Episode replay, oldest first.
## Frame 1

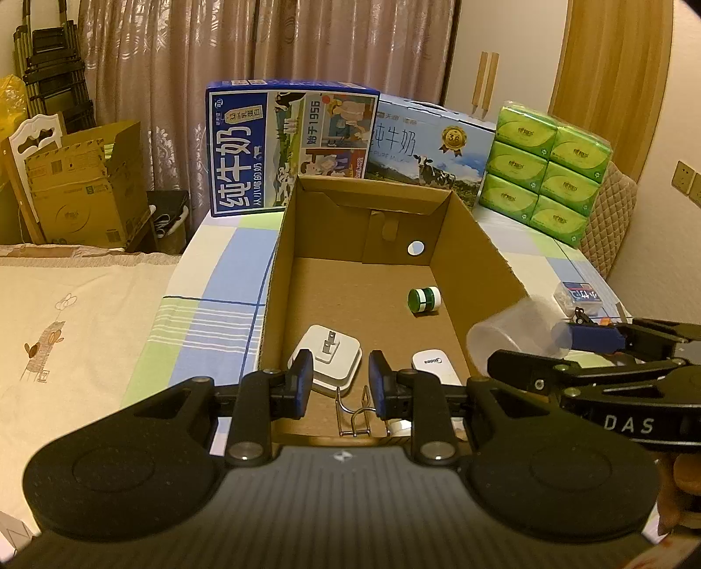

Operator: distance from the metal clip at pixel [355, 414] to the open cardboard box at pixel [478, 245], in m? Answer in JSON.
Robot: {"result_m": 0.222}
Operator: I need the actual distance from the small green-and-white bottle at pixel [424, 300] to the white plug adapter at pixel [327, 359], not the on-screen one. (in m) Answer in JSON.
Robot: {"result_m": 0.155}
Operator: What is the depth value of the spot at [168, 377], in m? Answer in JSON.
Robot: {"result_m": 0.289}
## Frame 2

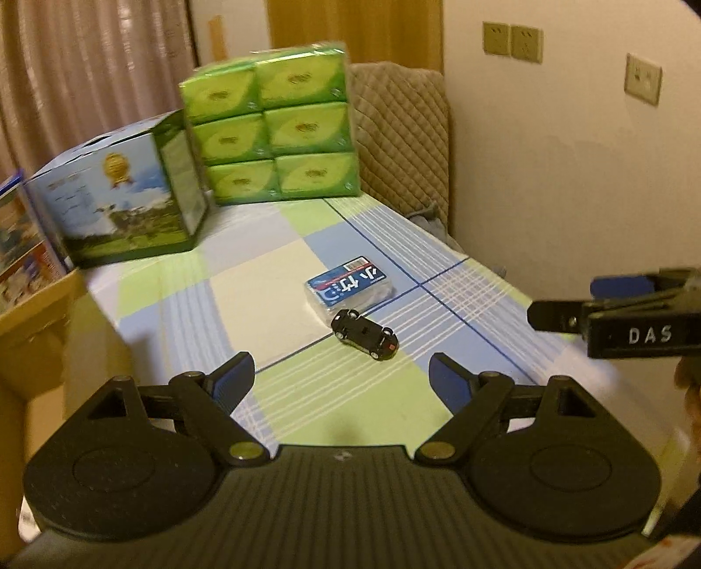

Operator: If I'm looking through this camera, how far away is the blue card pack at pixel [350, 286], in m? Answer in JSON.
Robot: {"result_m": 0.345}
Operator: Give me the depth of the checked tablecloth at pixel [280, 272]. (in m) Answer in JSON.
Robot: {"result_m": 0.419}
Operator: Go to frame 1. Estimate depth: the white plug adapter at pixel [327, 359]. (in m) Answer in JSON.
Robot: {"result_m": 0.299}
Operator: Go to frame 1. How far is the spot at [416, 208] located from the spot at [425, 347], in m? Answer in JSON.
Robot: {"result_m": 0.182}
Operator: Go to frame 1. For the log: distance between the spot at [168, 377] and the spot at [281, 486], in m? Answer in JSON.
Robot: {"result_m": 0.298}
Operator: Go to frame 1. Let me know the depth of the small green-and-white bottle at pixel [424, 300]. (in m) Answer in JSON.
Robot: {"result_m": 0.391}
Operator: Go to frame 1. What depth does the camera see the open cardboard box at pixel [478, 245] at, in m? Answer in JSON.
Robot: {"result_m": 0.344}
